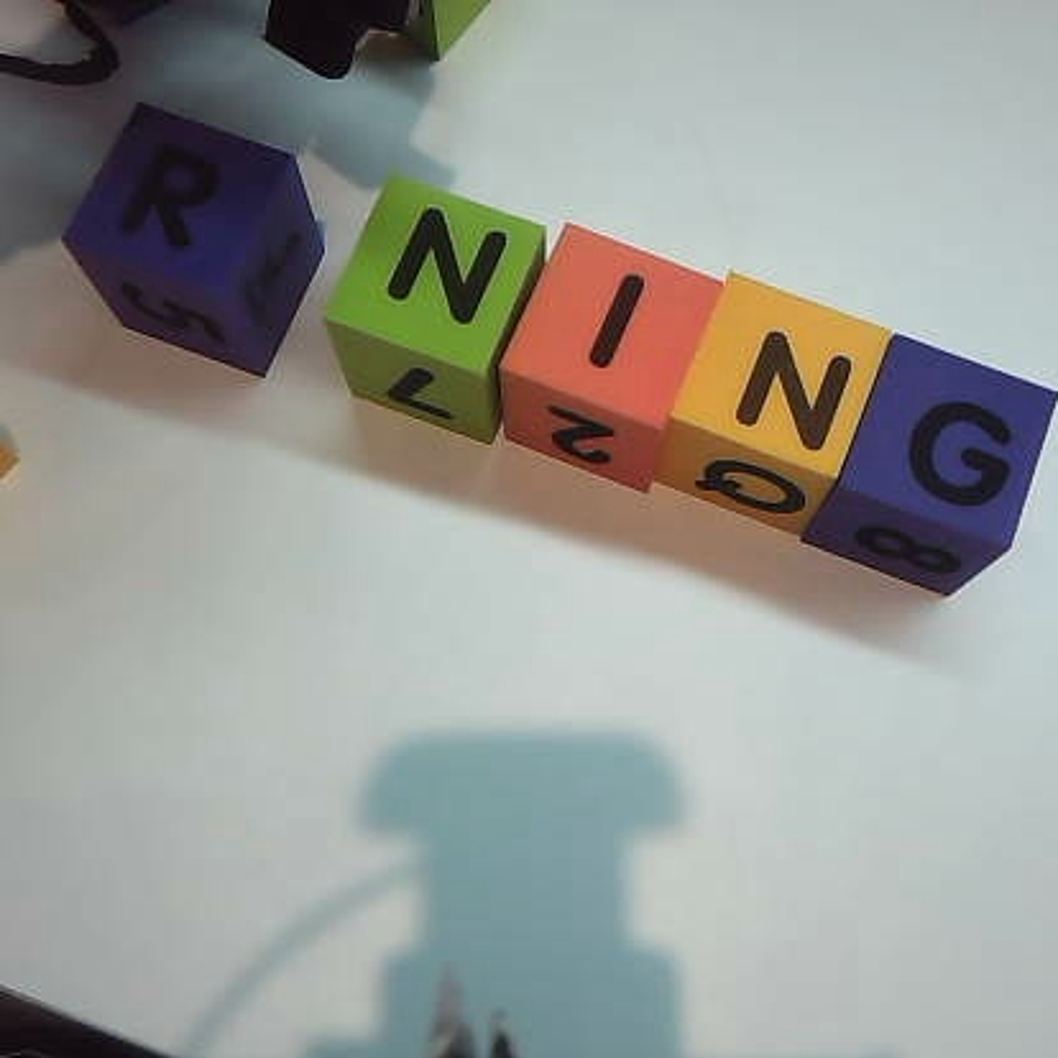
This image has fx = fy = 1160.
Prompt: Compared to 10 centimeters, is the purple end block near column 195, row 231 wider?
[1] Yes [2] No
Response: 2

